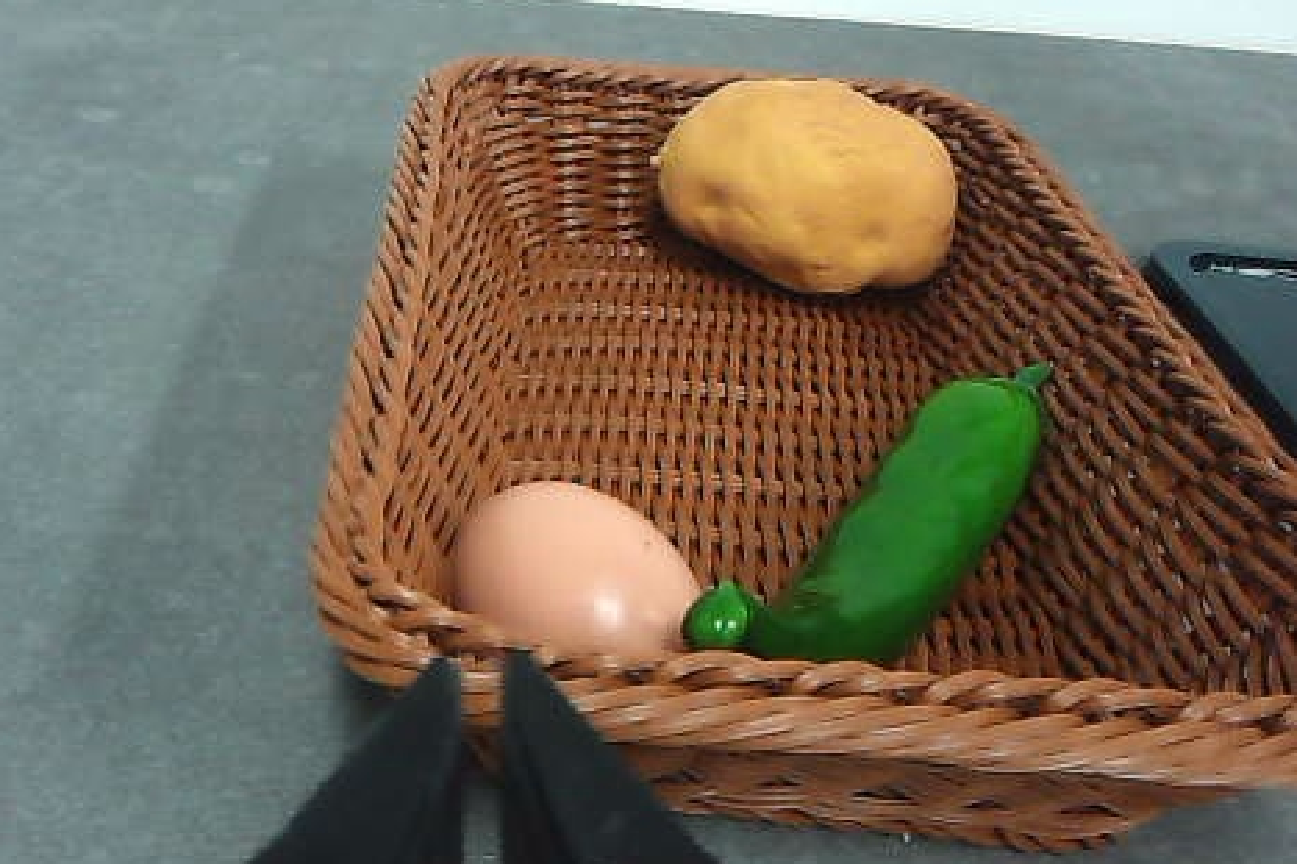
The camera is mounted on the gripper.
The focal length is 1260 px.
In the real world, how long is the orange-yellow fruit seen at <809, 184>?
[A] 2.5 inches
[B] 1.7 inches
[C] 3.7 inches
[C] 3.7 inches

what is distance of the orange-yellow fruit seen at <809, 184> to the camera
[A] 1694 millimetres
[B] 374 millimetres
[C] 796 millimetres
[B] 374 millimetres

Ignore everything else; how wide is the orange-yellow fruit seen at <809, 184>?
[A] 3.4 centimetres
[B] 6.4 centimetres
[B] 6.4 centimetres

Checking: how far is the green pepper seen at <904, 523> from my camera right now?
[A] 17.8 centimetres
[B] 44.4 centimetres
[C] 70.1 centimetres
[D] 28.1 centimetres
[D] 28.1 centimetres

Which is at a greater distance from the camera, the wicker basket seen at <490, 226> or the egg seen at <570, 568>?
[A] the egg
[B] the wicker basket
[B] the wicker basket

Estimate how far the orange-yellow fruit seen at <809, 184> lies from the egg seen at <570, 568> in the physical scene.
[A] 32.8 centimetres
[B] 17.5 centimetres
[B] 17.5 centimetres

